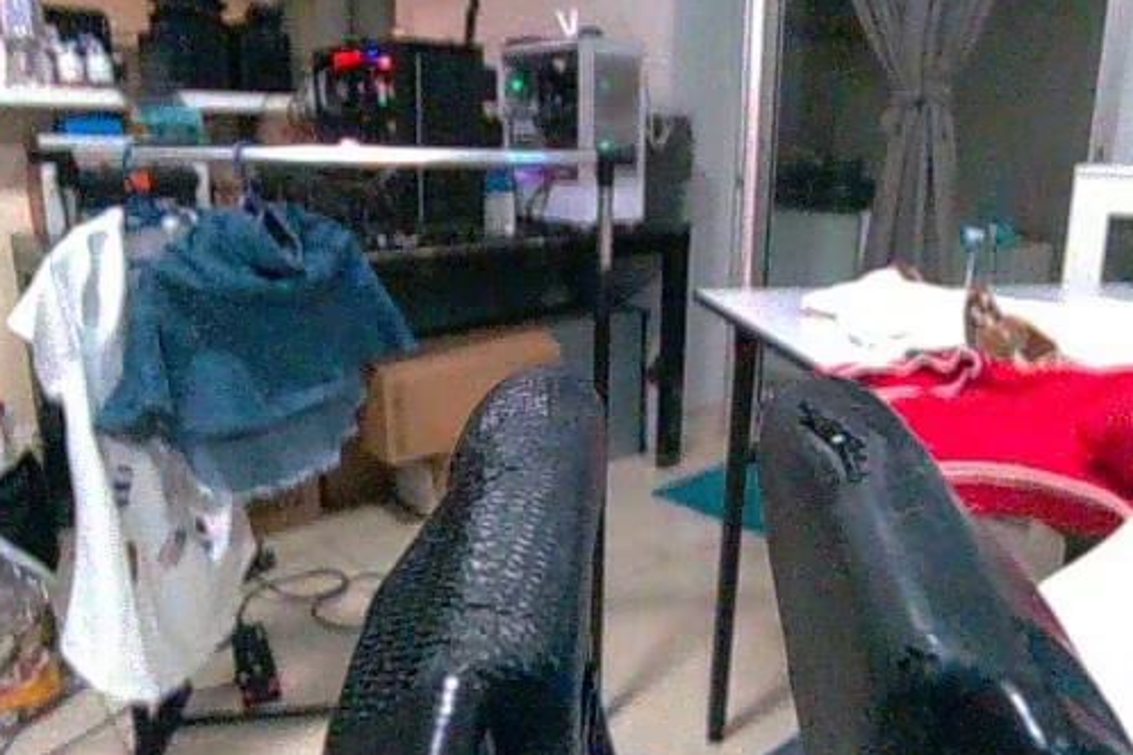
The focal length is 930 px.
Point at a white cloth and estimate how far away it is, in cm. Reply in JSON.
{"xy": [164, 546], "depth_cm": 114.6}
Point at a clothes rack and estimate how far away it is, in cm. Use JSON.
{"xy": [158, 724], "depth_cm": 131.6}
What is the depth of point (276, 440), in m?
1.184
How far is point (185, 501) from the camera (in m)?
1.173
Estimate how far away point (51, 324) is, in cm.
100.7
